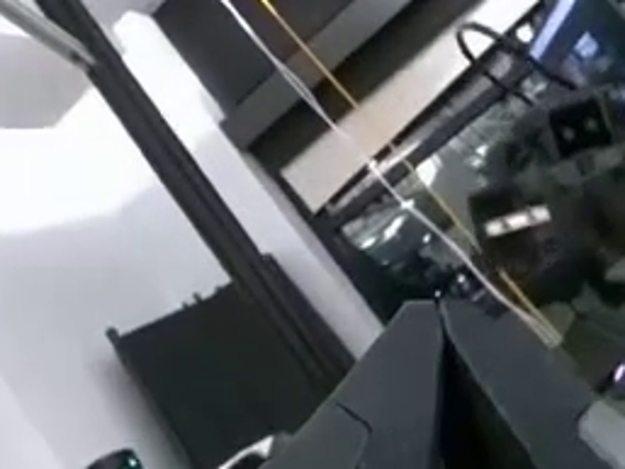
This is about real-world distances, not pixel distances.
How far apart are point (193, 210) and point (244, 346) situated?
279.7 cm

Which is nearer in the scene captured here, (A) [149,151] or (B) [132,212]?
(A) [149,151]

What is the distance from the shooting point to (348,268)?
3906 millimetres

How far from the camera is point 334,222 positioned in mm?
3906

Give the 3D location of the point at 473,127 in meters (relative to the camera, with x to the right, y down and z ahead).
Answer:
(0.757, -0.502, 3.634)

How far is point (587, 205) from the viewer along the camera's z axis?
21.00 inches

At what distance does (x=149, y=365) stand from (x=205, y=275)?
0.69 m

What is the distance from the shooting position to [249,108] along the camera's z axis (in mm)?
3885

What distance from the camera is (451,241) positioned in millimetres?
3732

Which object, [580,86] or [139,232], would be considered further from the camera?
[139,232]

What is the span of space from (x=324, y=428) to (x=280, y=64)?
382.7cm

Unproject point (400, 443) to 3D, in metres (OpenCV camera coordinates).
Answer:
(0.008, 0.017, 0.067)

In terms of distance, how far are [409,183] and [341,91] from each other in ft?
1.80

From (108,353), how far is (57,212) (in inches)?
28.61

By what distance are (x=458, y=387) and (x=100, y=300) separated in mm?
3656

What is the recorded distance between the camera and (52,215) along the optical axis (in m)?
3.71

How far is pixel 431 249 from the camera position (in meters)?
3.78

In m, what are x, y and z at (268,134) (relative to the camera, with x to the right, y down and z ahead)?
(-0.206, -0.496, 3.912)

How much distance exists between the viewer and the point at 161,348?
3.49 meters

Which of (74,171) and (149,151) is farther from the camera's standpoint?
(74,171)

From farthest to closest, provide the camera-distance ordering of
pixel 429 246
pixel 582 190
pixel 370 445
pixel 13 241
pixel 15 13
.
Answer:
pixel 429 246, pixel 13 241, pixel 15 13, pixel 582 190, pixel 370 445

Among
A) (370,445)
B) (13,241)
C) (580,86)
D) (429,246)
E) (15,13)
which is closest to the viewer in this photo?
(370,445)

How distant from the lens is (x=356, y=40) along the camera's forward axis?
366.7cm
